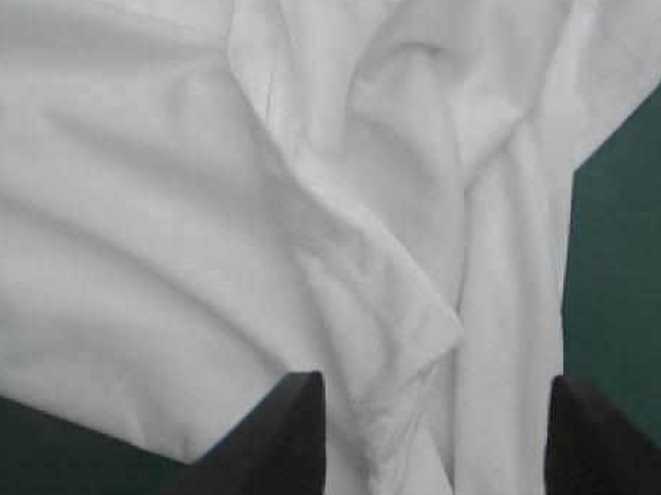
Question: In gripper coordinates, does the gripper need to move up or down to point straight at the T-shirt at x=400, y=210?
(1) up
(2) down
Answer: 2

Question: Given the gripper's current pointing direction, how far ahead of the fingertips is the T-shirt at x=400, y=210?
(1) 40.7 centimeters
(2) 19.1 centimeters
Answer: 2

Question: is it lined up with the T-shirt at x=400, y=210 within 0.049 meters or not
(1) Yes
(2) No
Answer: 1

